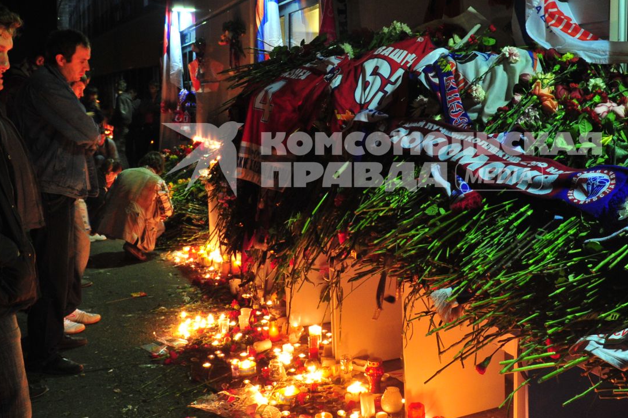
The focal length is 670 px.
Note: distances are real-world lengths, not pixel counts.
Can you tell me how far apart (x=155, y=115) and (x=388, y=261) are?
13450 millimetres

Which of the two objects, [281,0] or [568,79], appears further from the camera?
[281,0]

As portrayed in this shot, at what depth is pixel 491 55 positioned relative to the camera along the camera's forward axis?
3.47 m

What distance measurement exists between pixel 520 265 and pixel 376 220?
88 cm

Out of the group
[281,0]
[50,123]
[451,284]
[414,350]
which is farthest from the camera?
[281,0]

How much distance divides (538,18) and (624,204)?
1.96m

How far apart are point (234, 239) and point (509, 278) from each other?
2.39 metres

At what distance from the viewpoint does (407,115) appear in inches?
129

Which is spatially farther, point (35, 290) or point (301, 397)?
point (301, 397)

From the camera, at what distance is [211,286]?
718 cm

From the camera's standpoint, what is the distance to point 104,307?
6.69 meters

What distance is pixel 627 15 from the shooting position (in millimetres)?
3777

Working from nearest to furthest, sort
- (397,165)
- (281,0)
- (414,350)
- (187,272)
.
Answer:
(397,165)
(414,350)
(187,272)
(281,0)

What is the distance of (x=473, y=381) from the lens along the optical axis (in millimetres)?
3984

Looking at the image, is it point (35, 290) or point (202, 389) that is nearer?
point (35, 290)

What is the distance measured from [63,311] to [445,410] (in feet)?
9.00

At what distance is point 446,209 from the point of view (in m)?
2.69

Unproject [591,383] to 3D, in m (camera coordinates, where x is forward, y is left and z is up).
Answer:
(2.39, -1.00, -0.63)

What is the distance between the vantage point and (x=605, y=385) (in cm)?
262

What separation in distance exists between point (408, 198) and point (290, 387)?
215 centimetres

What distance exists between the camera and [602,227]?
7.00 ft

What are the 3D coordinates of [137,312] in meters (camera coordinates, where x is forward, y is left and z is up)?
(6.50, 1.61, -0.94)

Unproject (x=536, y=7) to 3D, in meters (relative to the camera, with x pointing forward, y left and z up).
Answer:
(3.76, -1.30, 1.17)
